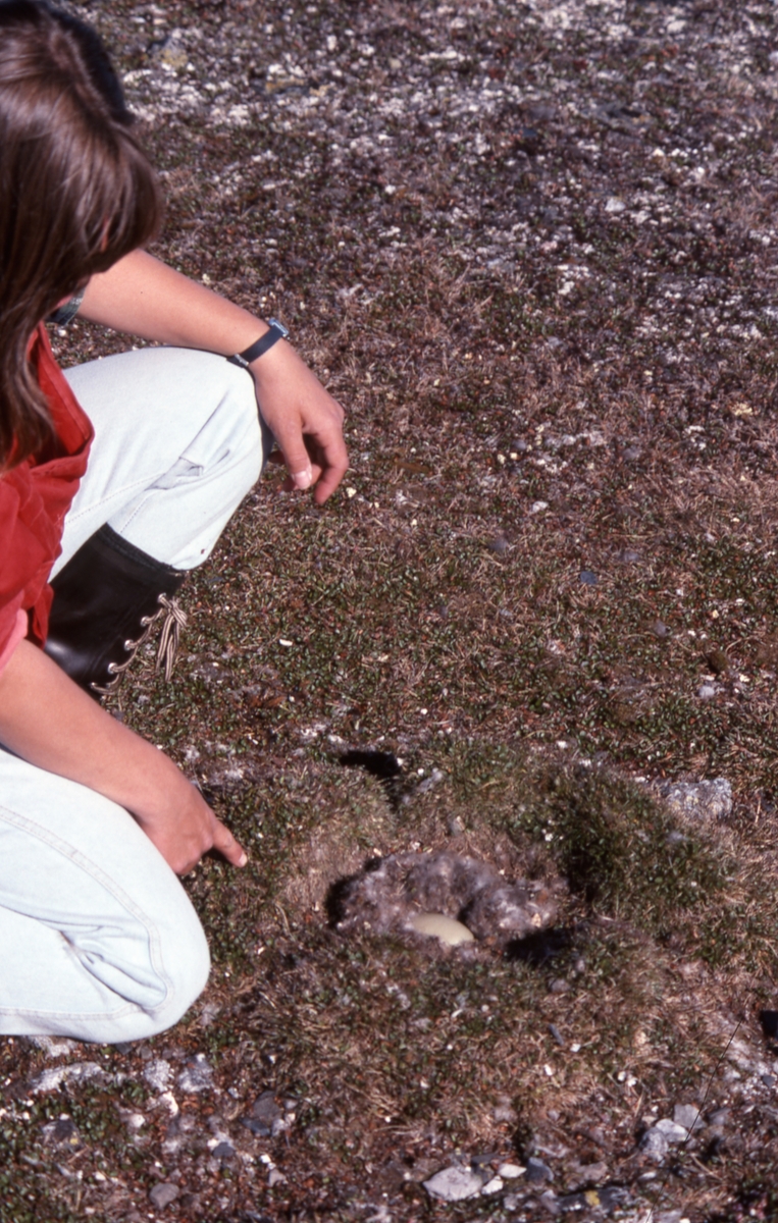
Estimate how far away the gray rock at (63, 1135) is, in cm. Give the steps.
Edge pixels: (42, 1133), (78, 1133)
True size ≈ 8.4 cm
Apparent size = 78 − 42 = 36 px
Focal length ≈ 1070 px
Distance = focal length × true size / apparent size = 1070 × 8.4 / 36 = 249.7 cm
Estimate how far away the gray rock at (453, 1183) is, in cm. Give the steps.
Edge pixels: (426, 1189), (481, 1177)
True size ≈ 12.8 cm
Apparent size = √((481 − 426)² + (1189 − 1177)²) = 56 px
Distance = focal length × true size / apparent size = 1070 × 12.8 / 56 = 244.6 cm
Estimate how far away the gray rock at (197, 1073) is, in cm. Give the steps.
Edge pixels: (197, 1054), (196, 1092)
True size ≈ 9.3 cm
Apparent size = √((197 − 196)² + (1092 − 1054)²) = 38 px
Distance = focal length × true size / apparent size = 1070 × 9.3 / 38 = 261.9 cm
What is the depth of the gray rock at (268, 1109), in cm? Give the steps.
Edge pixels: (264, 1091), (264, 1134)
True size ≈ 10.2 cm
Apparent size = 1134 − 1091 = 43 px
Distance = focal length × true size / apparent size = 1070 × 10.2 / 43 = 253.8 cm
